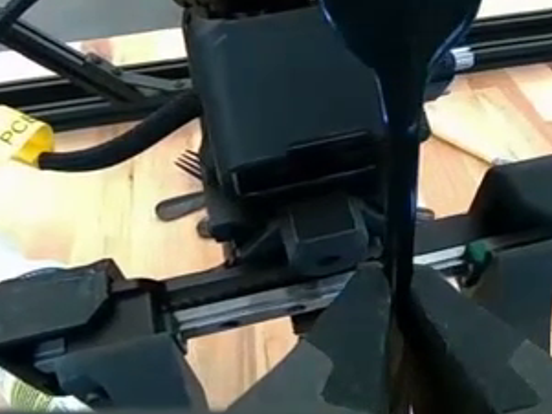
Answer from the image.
| the point at (x=204, y=239) distance from viewpoint | 442 mm |
| the point at (x=450, y=24) range from camera | 88 mm |
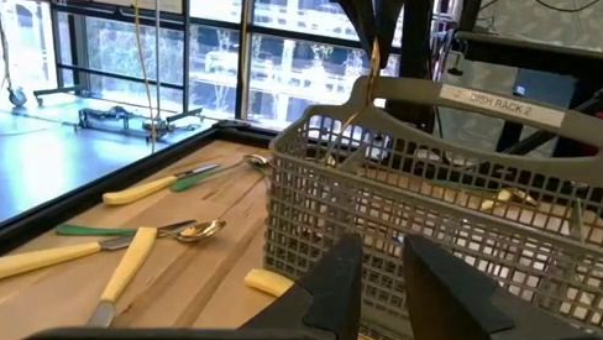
| the point at (x=139, y=170) distance from viewpoint | 591 mm |
| the point at (x=125, y=38) range from camera | 3610 mm |
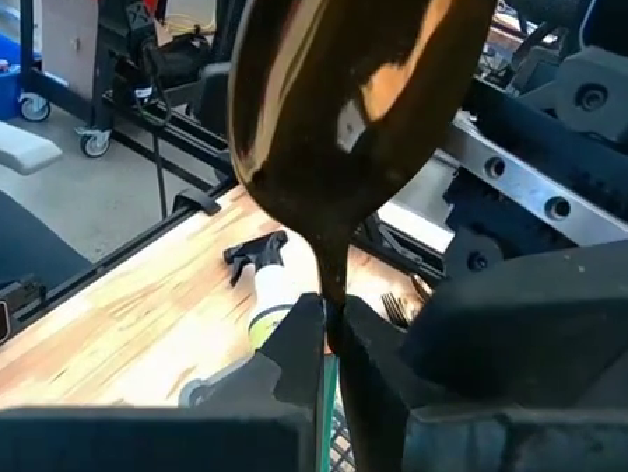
| the point at (x=472, y=130) distance from viewpoint | 133 mm |
| the point at (x=10, y=324) range from camera | 363 mm |
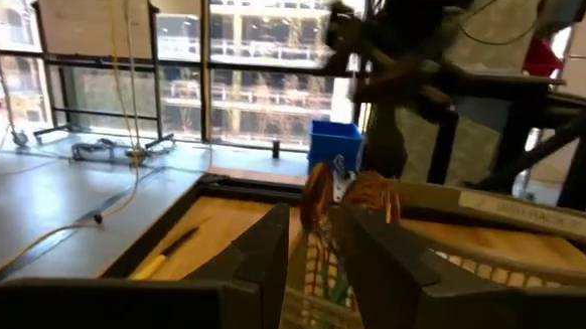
| the point at (x=449, y=201) distance from viewpoint | 269 mm |
| the point at (x=163, y=135) range from camera | 3420 mm |
